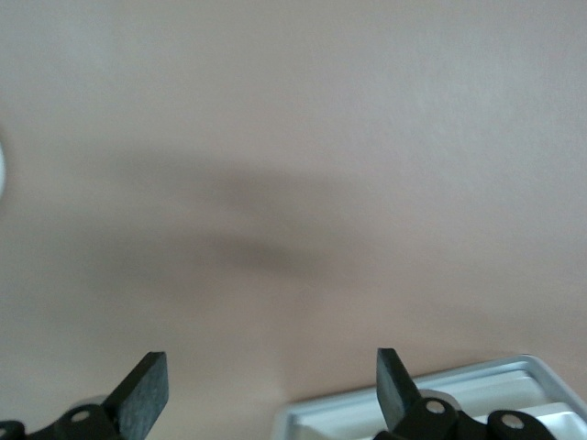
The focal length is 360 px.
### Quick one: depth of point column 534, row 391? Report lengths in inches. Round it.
14

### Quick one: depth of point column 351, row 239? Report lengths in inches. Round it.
15

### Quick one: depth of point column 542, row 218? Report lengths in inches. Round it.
14

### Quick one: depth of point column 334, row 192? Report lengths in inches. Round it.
14

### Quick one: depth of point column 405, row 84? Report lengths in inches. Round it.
13

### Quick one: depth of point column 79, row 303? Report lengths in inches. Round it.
17

